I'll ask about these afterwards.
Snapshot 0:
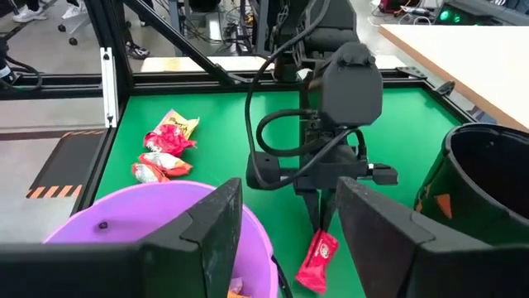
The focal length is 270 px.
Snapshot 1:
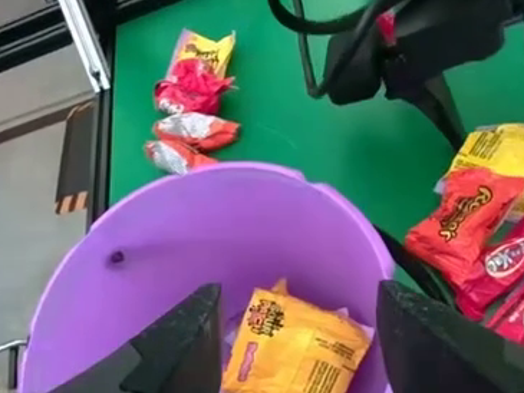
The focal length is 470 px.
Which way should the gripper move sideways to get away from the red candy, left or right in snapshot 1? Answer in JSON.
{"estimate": "left"}

